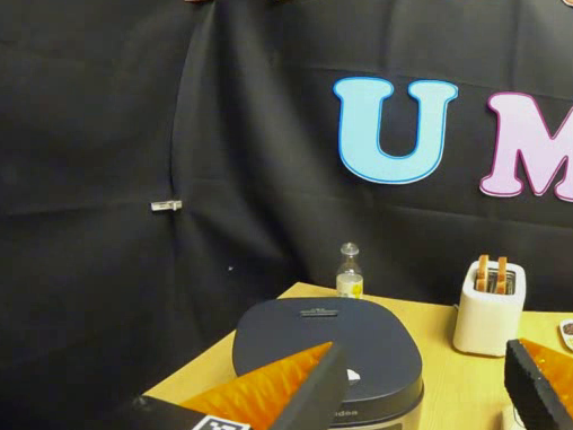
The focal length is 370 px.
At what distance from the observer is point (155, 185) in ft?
3.30

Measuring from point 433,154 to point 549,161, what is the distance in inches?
11.68

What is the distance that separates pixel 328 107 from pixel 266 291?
614 mm

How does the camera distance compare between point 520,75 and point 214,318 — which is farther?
point 214,318

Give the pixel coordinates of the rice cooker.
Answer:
(341, 363)

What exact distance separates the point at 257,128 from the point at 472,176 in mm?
591

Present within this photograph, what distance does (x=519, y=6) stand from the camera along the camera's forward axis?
0.64 meters

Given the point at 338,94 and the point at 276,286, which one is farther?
the point at 276,286

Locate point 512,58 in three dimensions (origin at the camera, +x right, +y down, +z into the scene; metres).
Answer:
(0.534, -0.452, 0.685)

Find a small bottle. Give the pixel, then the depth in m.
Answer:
(350, 273), 0.775 m

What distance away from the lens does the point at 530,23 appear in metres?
0.64

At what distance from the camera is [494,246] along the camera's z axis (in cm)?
77.1

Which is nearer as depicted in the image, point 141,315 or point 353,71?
point 353,71

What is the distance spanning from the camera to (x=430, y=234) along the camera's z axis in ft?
2.75

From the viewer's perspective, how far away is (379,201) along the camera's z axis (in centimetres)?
88.1

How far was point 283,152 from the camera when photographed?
96.1cm

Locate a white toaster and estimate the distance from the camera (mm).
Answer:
(488, 309), 541 mm

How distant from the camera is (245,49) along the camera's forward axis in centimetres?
96.7

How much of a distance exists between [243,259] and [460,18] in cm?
96.7

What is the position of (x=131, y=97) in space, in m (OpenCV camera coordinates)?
(-0.456, -0.329, 0.882)
